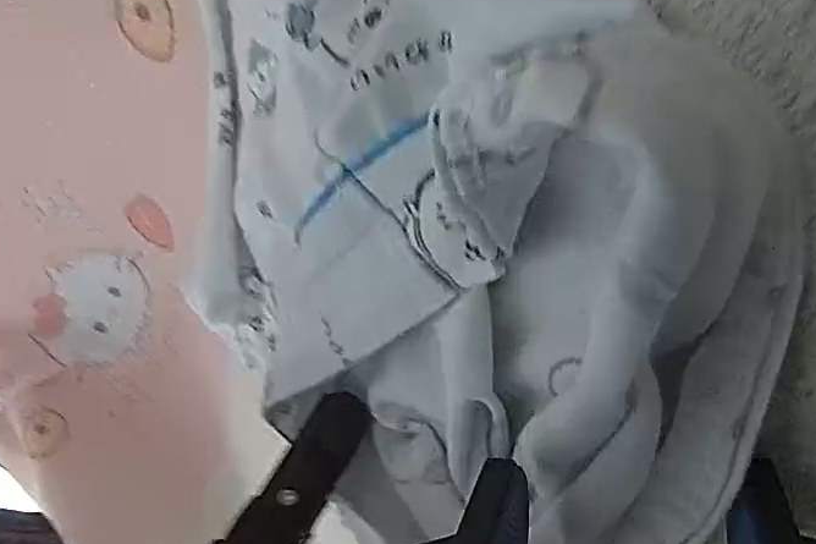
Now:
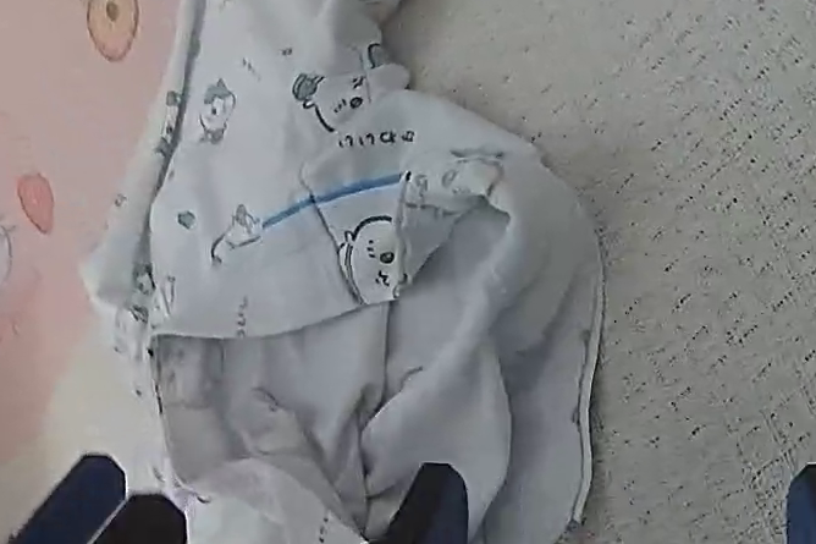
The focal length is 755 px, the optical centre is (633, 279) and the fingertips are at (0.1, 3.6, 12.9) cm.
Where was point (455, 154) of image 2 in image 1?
[501, 63]
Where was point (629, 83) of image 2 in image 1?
out of view
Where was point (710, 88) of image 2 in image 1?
out of view
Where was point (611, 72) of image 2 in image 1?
out of view
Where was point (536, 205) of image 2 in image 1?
[667, 98]
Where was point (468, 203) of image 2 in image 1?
[549, 135]
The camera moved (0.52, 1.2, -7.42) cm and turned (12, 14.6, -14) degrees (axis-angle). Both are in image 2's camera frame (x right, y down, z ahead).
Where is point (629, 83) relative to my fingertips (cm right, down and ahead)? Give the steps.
Match in image 1: out of view, so can't triangulate
Estimated depth ≈ 17.0 cm
Right of the camera = (x − centre x) × depth / focal length = (629 − 633) × 17.0 / 755 = -0.1 cm
Down from the camera = (y − centre y) × depth / focal length = (83 − 279) × 17.0 / 755 = -4.4 cm
Offset = (right, down, depth) − fingertips = (-0.1, -4.4, 17.0) − (0.1, 3.6, 12.9) = (-0.2, -8.0, 4.1) cm
Would closing now pinch that exact spot? no
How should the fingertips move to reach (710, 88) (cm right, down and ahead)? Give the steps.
Match in image 1: out of view, so can't triangulate
Estimated depth ≈ 15.7 cm
Right of the camera = (x − centre x) × depth / focal length = (710 − 633) × 15.7 / 755 = 1.6 cm
Down from the camera = (y − centre y) × depth / focal length = (88 − 279) × 15.7 / 755 = -4.0 cm
Offset = (right, down, depth) − fingertips = (1.6, -4.0, 15.7) − (0.1, 3.6, 12.9) = (1.5, -7.6, 2.8) cm
Would closing now pinch that exact spot? no
